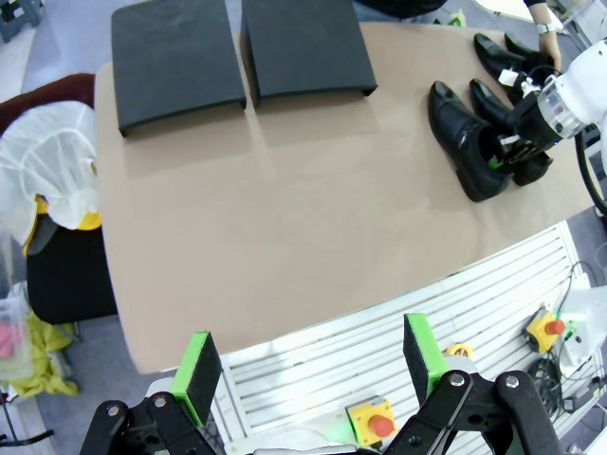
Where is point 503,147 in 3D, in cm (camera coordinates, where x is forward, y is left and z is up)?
(51.3, -34.0, 14.7)

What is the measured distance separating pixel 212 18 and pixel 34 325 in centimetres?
125.5

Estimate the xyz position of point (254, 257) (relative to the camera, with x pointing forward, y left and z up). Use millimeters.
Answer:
(523, 77, -37)

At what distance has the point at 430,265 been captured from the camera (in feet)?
1.870

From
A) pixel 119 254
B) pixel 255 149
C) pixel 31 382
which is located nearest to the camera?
pixel 119 254

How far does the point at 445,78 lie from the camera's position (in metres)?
0.702

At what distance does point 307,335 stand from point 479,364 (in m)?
0.410

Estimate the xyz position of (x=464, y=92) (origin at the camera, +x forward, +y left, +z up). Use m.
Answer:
(0.702, -0.373, 0.329)

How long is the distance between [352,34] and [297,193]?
0.324m

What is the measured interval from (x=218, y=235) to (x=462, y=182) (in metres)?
0.459

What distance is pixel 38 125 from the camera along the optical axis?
69.9 centimetres

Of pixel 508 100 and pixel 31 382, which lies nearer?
pixel 508 100

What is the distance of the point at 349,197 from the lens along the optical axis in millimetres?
576

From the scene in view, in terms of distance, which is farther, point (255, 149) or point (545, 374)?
point (545, 374)

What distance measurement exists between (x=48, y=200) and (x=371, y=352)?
3.285 feet

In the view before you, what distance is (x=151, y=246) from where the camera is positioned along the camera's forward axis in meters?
0.498

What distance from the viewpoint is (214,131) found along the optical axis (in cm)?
56.6

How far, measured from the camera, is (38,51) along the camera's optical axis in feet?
5.015

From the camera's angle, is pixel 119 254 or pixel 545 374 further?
pixel 545 374

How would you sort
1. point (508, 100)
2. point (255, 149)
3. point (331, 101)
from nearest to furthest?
point (255, 149)
point (331, 101)
point (508, 100)

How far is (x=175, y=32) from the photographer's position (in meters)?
0.493

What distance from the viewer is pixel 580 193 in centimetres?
70.4

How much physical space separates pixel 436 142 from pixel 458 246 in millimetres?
214
